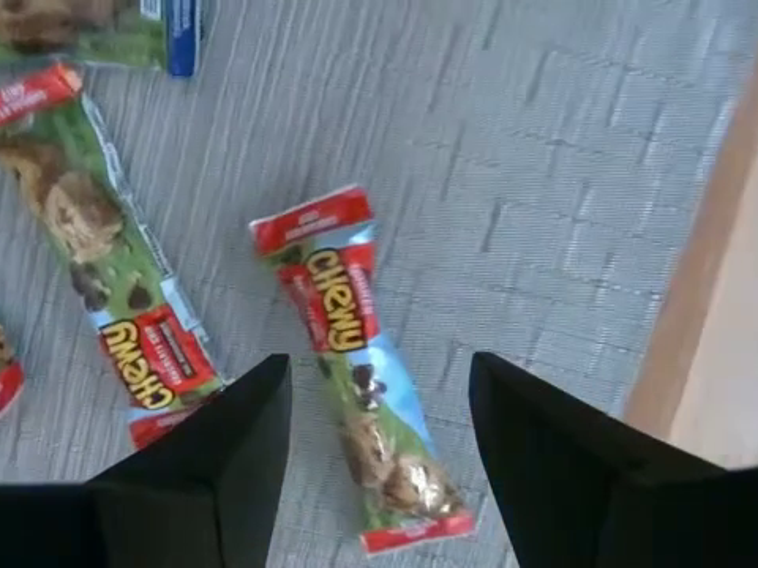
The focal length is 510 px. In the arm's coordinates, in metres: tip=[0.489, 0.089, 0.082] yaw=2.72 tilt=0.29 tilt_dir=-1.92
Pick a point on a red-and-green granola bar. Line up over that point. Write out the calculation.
Red-and-green granola bar: at (360, 368)
Where the gripper would land: (365, 331)
Gap right in the picture ≈ -0.001 m
Gap up in the picture ≈ -0.012 m
Picture right, in the arm's axes = (cos(yaw), sin(yaw)) = (cos(2.72), sin(2.72)) = (-0.912, 0.409)
Picture up, in the arm's axes = (-sin(yaw), cos(yaw)) = (-0.409, -0.912)
Move = gap right · picture right + gap up · picture up = -0.001 · (-0.912, 0.409) + (-0.012) · (-0.409, -0.912) = (0.006, 0.011) m
Target = tip + move = (0.489, 0.089) + (0.006, 0.011) = (0.495, 0.100) m
Length of the move = √(0.006² + 0.011²) = 0.013 m
Lined up before the move (within 0.02 m)? 0.013 < 0.02, so yes
